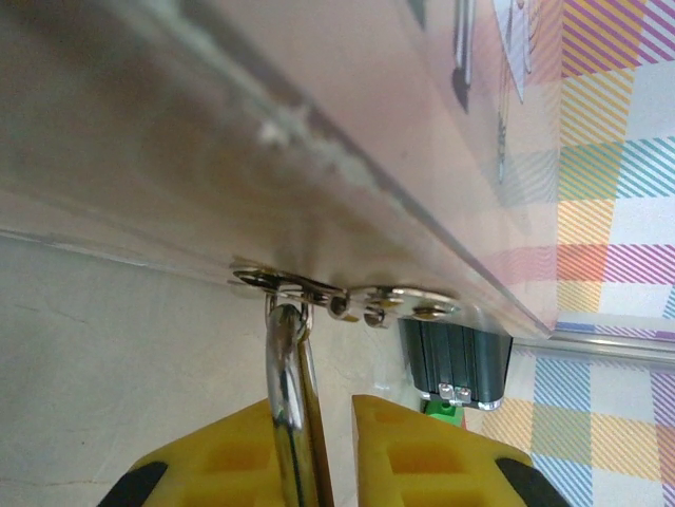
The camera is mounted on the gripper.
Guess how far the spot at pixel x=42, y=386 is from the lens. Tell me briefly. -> The spot at pixel x=42, y=386 sits 9.2 centimetres from the camera.
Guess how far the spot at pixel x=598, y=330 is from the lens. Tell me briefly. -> The spot at pixel x=598, y=330 sits 73.5 centimetres from the camera.
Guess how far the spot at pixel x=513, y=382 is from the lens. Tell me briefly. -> The spot at pixel x=513, y=382 sits 77.3 centimetres from the camera.
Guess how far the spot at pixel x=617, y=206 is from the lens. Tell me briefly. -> The spot at pixel x=617, y=206 sits 53.0 centimetres from the camera.
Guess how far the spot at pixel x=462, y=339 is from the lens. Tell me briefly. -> The spot at pixel x=462, y=339 sits 27.1 centimetres from the camera.
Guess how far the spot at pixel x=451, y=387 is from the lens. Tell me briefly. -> The spot at pixel x=451, y=387 sits 29.2 centimetres from the camera.
